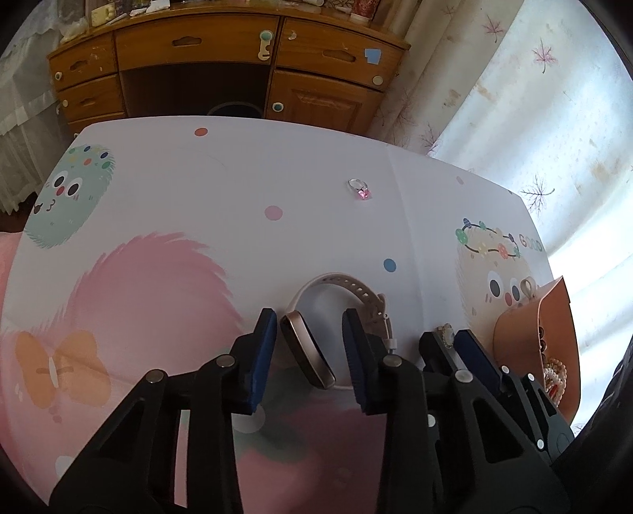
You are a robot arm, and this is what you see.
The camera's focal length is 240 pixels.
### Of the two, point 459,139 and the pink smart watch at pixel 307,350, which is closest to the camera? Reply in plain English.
Of point 459,139 and the pink smart watch at pixel 307,350, the camera is closer to the pink smart watch at pixel 307,350.

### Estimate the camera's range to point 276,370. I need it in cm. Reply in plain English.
Point 276,370 lies at roughly 12.1cm from the camera.

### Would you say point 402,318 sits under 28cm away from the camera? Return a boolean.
True

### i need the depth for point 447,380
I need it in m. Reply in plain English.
Point 447,380 has a depth from the camera of 0.069m.

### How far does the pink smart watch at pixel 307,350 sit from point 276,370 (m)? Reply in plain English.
Between point 276,370 and the pink smart watch at pixel 307,350, the distance is 0.029m.

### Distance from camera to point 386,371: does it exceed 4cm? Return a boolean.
True

